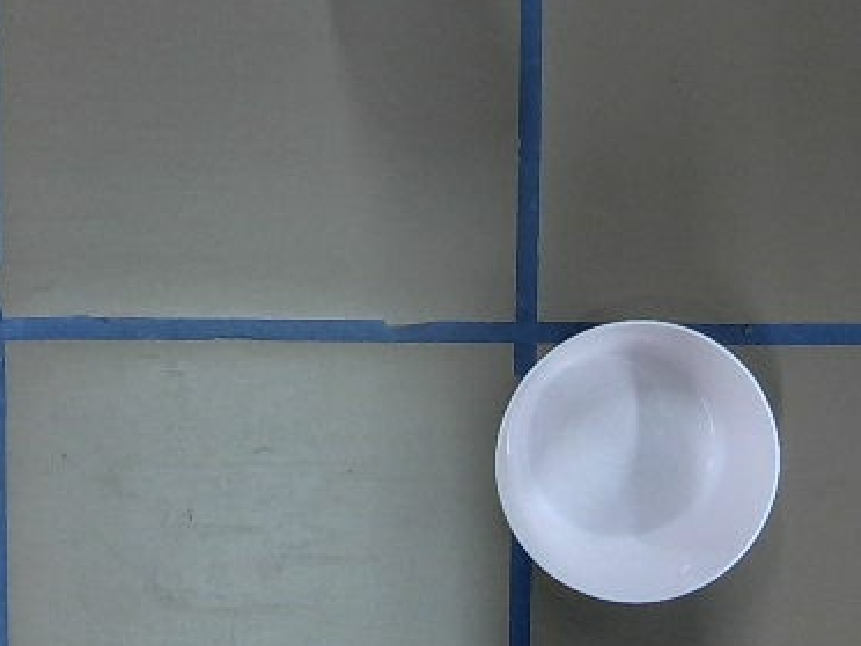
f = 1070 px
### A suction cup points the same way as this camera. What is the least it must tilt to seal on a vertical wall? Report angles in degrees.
86 degrees.

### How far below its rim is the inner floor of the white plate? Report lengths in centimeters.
4.1 cm.

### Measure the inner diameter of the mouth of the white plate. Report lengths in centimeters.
10.8 cm.

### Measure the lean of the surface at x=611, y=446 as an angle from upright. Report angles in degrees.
89 degrees.

